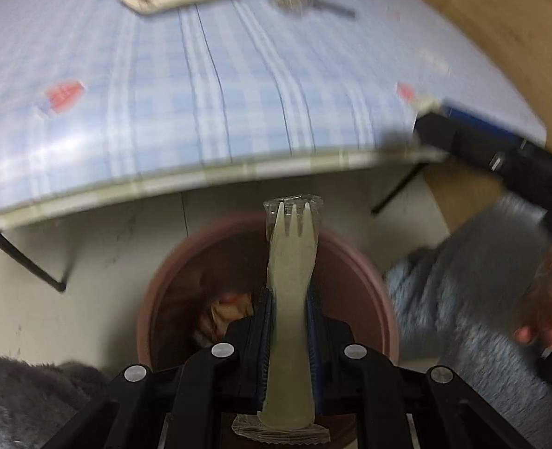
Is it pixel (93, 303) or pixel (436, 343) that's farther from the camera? Pixel (93, 303)
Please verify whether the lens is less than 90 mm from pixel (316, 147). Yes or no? No
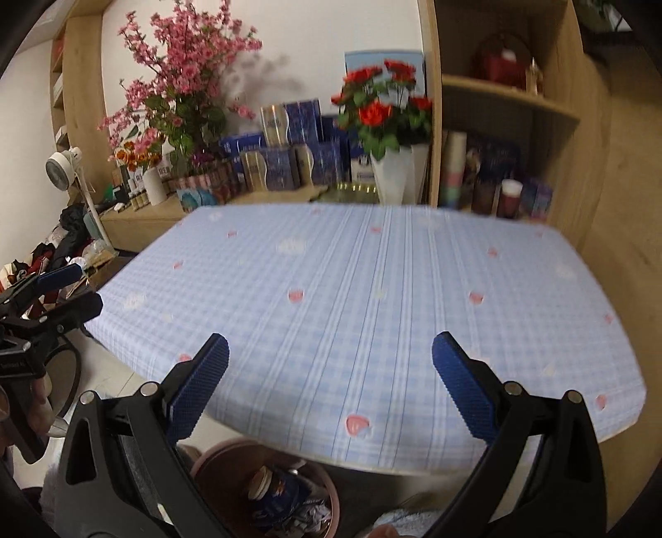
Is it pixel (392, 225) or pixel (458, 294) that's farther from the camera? Pixel (392, 225)
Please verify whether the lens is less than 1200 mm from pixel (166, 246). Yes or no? Yes
